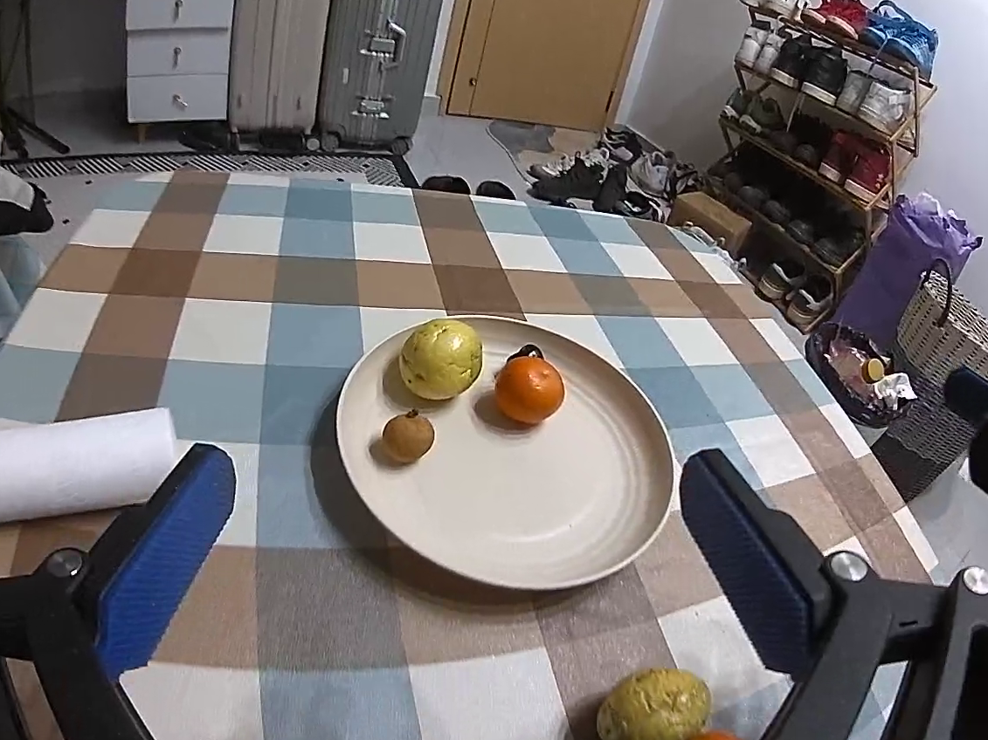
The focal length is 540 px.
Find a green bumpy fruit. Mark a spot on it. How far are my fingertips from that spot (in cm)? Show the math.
Where the fingertips would meet: at (454, 440), depth ~ 13.1 cm
Green bumpy fruit: at (438, 363), depth ~ 35.6 cm
Ahead = object depth - fingertip depth = 35.6 - 13.1 = 22.5 cm
Right of the fingertips ~ -1.1 cm
Down from the fingertips ~ 0.8 cm
Distance = sqrt(ahead**2 + right**2 + down**2) = sqrt(22.5**2 + (-1.1)**2 + 0.8**2) = 22.5 cm
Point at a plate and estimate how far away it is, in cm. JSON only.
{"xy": [556, 504], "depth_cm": 33.3}
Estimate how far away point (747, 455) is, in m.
0.405
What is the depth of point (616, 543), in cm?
30.6
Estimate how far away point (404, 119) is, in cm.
209.2
